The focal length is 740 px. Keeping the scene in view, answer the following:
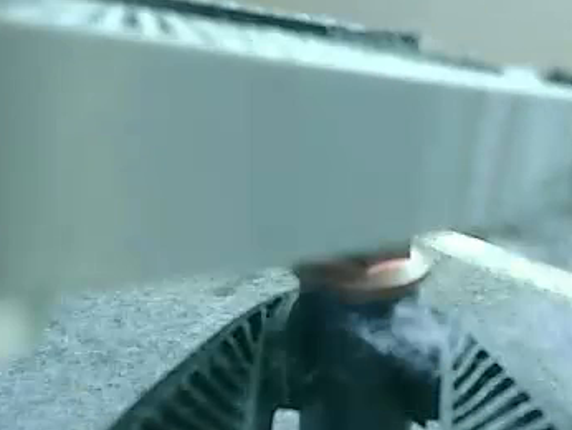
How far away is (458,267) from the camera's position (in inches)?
16.27

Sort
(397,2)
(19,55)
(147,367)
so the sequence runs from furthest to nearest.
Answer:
(397,2)
(147,367)
(19,55)

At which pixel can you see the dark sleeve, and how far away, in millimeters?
(351, 402), 113 millimeters

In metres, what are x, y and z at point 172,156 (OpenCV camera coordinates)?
(-0.009, -0.005, 0.062)

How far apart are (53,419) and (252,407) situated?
24.8 cm

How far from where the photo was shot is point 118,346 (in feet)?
1.199

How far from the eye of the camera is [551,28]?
461mm

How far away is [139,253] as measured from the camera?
0.063m

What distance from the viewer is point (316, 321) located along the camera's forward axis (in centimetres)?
11.2

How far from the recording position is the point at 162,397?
100 millimetres

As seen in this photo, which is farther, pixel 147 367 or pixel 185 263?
pixel 147 367

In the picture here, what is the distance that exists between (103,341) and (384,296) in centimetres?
28.2

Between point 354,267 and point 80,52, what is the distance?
62 millimetres

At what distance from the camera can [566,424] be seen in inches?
3.54

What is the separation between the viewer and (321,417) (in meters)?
0.116

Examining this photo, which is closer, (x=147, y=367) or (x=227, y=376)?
(x=227, y=376)

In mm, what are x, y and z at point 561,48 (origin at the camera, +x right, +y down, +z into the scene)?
(178, -108, 462)

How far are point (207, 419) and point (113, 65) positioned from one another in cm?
5.5
